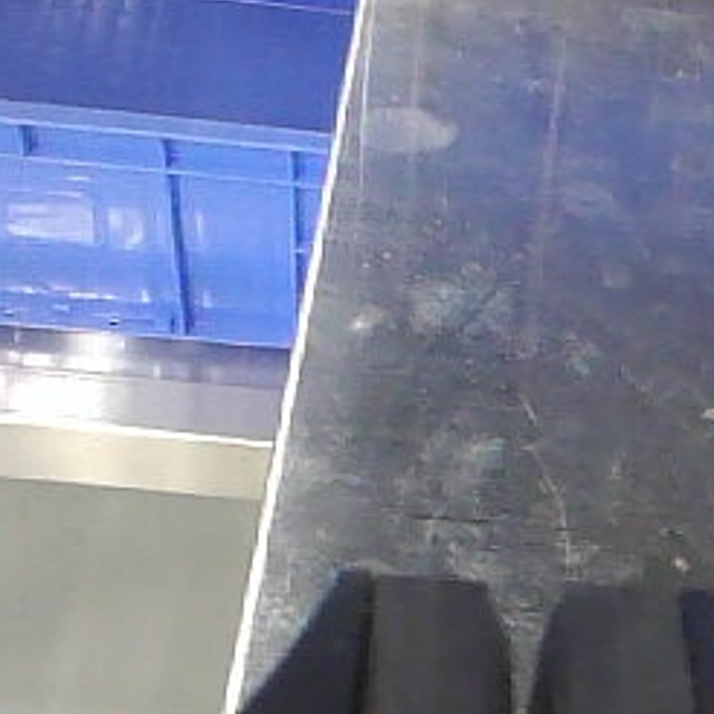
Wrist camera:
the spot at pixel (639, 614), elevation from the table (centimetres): 15.6
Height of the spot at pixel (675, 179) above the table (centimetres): 0.0
